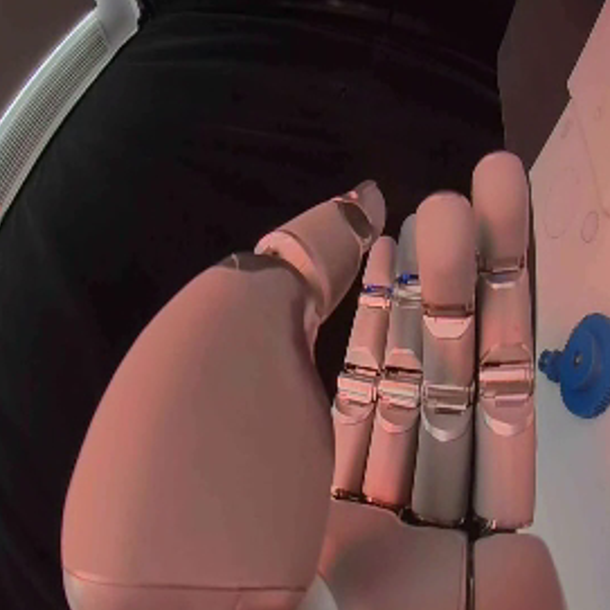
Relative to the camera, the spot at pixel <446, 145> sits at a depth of 73.7 centimetres.
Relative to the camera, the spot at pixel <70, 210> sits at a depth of 79.9 centimetres.
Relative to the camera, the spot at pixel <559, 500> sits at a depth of 17.1 centimetres.
